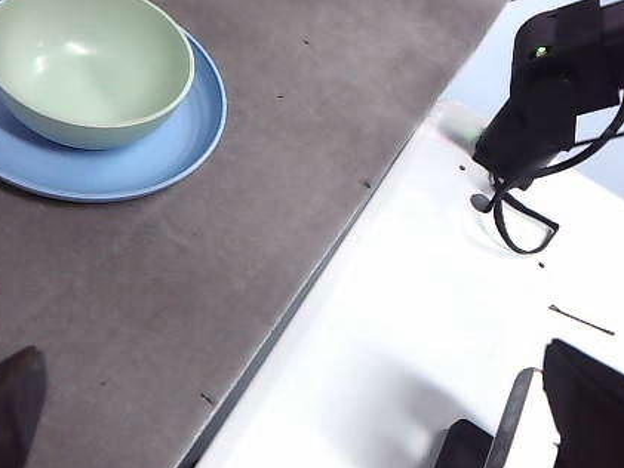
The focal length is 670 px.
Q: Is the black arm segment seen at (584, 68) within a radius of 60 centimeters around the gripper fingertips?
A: Yep.
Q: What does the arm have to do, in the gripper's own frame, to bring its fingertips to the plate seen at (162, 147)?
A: Left 10 centimeters, then down 6 centimeters, then forward 37 centimeters.
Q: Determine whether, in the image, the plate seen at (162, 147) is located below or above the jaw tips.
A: Above.
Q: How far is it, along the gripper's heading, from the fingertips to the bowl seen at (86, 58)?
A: 41 centimeters.
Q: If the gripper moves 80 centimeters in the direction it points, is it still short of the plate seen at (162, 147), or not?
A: Nope.
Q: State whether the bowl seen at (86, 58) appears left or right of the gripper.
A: Left.
